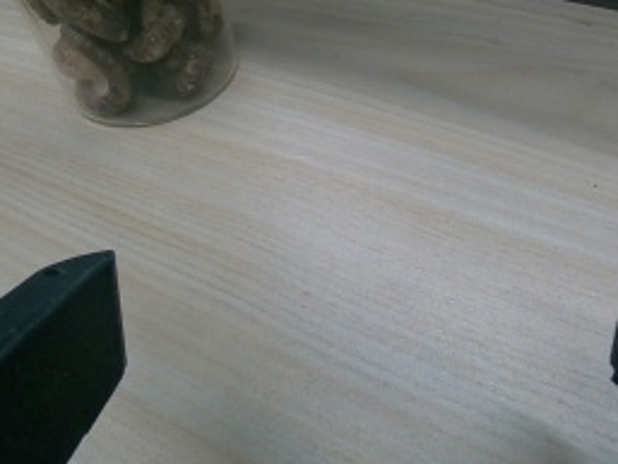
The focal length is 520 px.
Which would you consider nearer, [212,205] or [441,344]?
[441,344]

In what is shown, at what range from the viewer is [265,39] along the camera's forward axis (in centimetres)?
20.9

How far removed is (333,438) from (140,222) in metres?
0.084

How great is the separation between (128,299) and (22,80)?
12.1cm

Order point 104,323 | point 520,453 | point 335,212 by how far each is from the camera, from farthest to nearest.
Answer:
point 335,212
point 520,453
point 104,323

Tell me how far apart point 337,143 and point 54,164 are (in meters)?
0.094

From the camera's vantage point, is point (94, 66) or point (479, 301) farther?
point (94, 66)

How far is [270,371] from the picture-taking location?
0.122 meters

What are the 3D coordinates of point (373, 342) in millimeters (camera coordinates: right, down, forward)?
(16, 26, 124)

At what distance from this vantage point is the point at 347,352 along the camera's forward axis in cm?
12.3

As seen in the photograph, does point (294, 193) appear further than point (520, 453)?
Yes

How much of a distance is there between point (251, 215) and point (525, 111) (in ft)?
0.314

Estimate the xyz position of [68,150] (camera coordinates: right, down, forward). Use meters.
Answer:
(-0.081, -0.028, 0.177)

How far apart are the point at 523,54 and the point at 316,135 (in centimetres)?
8.5

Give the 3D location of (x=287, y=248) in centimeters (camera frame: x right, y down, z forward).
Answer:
(-0.6, 0.5, 14.3)

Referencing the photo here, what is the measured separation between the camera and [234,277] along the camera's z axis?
0.456ft

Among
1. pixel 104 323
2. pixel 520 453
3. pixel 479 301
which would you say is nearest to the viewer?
pixel 104 323

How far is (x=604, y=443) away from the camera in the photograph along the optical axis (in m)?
0.105

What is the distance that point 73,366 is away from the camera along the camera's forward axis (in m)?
0.074

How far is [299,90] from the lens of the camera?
18.7 cm

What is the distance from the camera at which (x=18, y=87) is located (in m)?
0.204

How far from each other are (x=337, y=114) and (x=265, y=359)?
90mm

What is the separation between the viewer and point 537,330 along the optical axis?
4.80 inches
